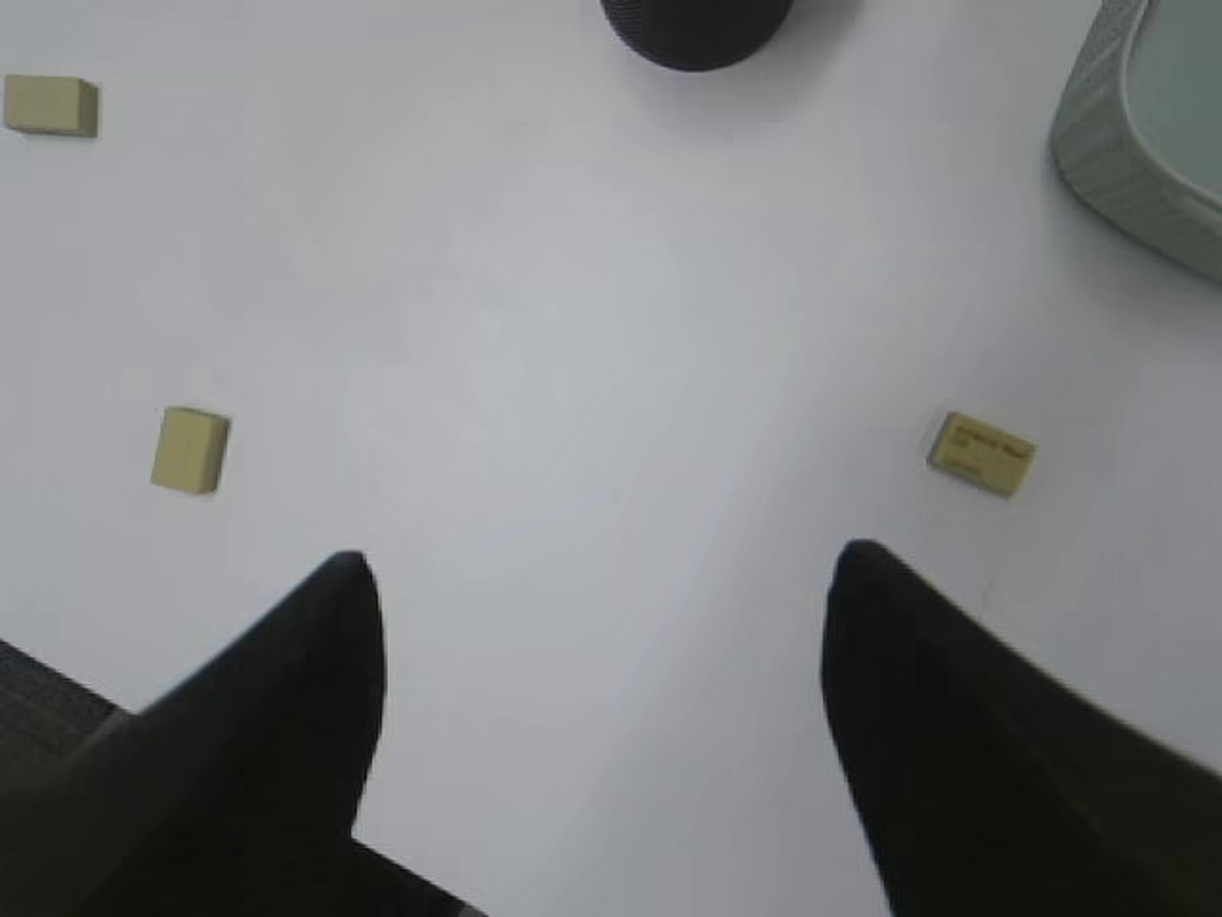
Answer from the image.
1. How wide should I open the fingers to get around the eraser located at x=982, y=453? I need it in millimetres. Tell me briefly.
The span of the eraser located at x=982, y=453 from edge to edge is 22 millimetres.
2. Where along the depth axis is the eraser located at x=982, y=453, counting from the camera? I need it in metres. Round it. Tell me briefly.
The distance from the camera to the eraser located at x=982, y=453 is 0.35 metres.
